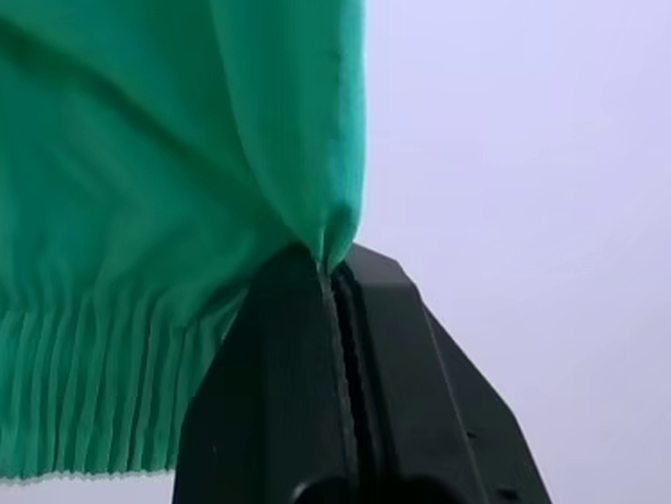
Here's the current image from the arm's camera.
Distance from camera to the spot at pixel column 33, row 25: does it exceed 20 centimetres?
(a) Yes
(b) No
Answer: b
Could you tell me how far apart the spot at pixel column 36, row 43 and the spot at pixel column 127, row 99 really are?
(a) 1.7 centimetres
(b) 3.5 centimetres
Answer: a
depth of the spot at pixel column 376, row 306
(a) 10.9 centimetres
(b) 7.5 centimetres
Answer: b
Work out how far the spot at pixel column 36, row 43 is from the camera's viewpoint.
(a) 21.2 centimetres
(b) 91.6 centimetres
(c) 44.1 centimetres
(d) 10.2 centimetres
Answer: d
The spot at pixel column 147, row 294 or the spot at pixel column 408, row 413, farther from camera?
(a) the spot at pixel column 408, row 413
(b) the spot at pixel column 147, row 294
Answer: b
